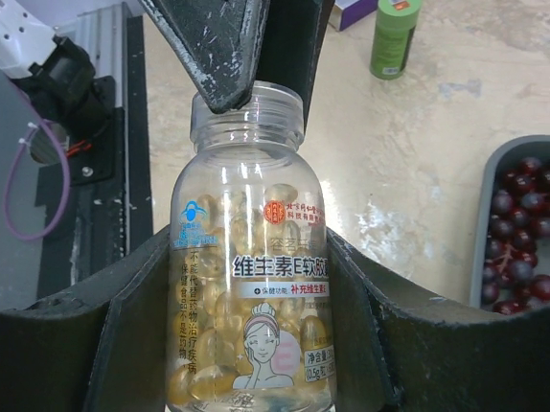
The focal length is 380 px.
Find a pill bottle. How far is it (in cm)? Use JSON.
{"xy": [398, 5], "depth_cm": 44.7}
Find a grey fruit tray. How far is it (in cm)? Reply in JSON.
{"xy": [507, 157], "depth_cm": 38.8}
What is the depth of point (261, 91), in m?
0.11
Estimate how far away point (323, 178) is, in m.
0.47
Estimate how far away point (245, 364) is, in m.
0.09
